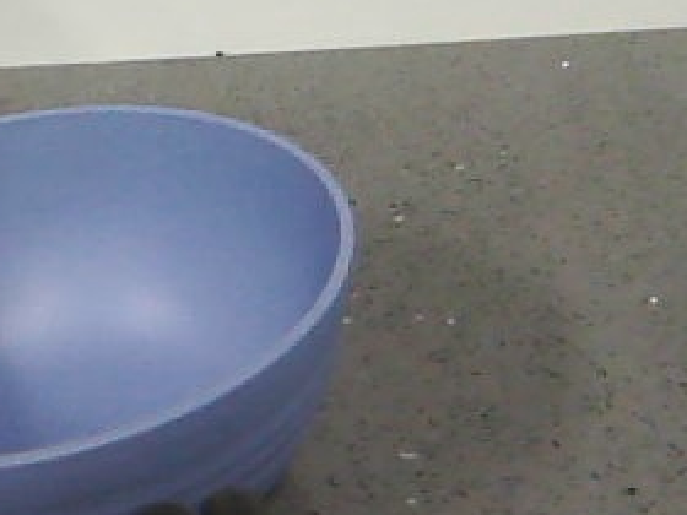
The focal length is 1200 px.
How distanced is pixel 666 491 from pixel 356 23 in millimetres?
315

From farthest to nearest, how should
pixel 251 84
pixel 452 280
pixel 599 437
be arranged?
1. pixel 251 84
2. pixel 452 280
3. pixel 599 437

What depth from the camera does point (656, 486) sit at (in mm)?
296

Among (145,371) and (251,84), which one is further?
(251,84)

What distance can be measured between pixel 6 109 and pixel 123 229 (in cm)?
20.1

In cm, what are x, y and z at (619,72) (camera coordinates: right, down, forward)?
(10.8, -7.4, 49.5)

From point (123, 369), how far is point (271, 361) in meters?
0.115

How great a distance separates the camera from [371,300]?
0.369m

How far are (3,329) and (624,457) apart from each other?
16.6 centimetres

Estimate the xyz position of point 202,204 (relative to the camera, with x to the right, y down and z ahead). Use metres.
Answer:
(-0.038, -0.014, 0.323)

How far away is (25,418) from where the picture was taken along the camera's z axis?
0.315 metres

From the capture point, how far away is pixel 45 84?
1.724 ft

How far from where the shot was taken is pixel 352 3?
21.65 inches

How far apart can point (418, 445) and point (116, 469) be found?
11.7 cm

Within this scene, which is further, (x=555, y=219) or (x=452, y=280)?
(x=555, y=219)

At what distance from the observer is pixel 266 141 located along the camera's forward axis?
30.6cm

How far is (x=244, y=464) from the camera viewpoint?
0.232m

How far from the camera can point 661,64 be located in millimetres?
497

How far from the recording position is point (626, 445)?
308 mm

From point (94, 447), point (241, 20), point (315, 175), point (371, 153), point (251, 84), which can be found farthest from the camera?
point (241, 20)

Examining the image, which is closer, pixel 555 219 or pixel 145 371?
pixel 145 371

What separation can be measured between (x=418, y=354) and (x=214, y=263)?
6.4 cm

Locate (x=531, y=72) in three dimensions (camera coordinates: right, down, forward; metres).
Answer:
(0.075, -0.075, 0.500)
